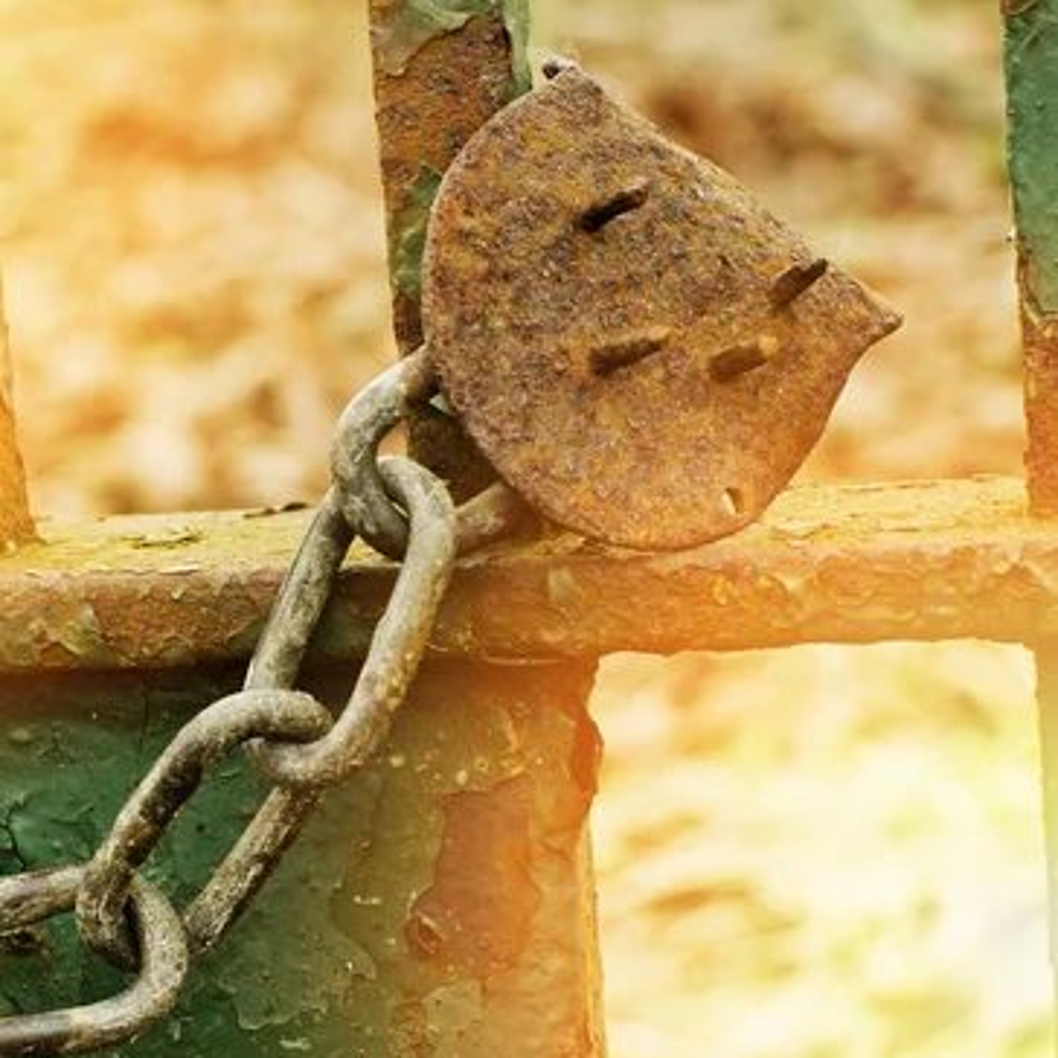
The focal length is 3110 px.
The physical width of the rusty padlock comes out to 7.0 centimetres.
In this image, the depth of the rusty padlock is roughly 46.5 centimetres.
